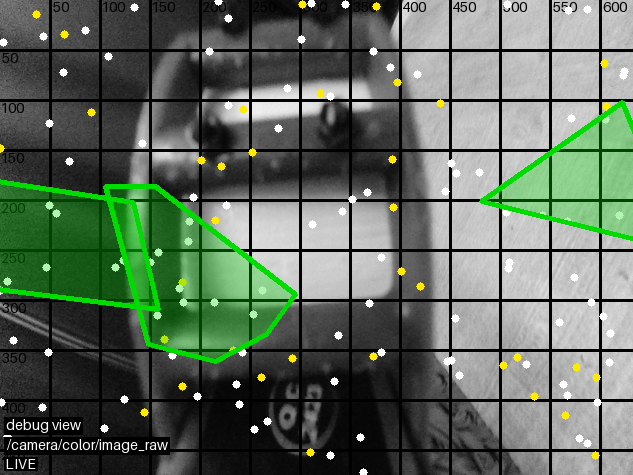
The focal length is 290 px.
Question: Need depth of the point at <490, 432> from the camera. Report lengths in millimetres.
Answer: Around 157 mm.

